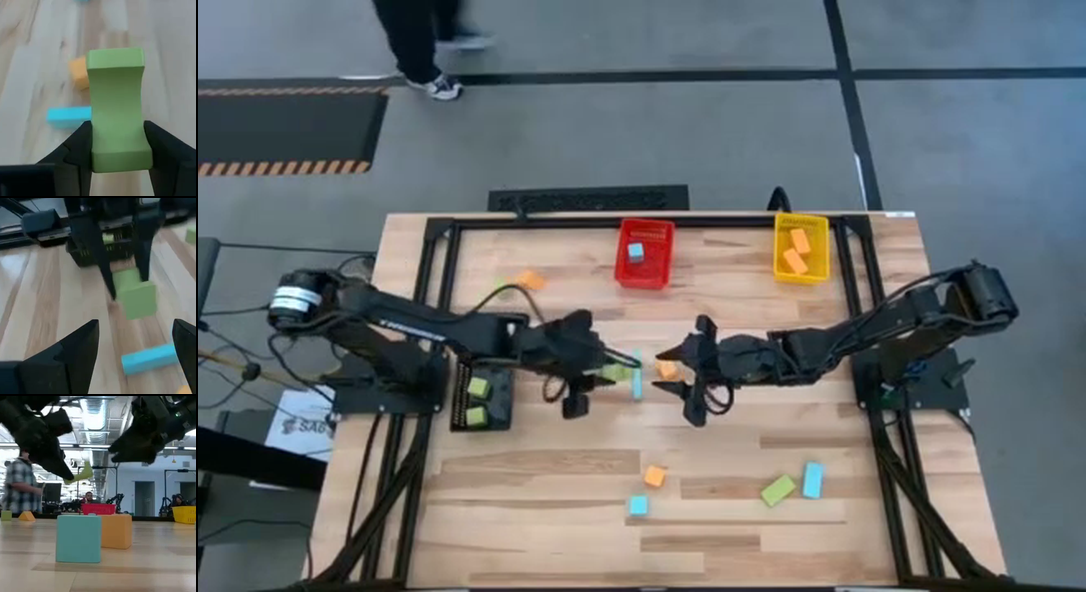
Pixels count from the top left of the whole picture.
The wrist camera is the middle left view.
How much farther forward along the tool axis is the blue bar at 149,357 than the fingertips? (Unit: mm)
~75 mm

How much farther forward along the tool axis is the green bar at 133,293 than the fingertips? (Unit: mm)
~46 mm

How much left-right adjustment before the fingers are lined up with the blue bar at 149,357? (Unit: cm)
Right by 2.4 cm

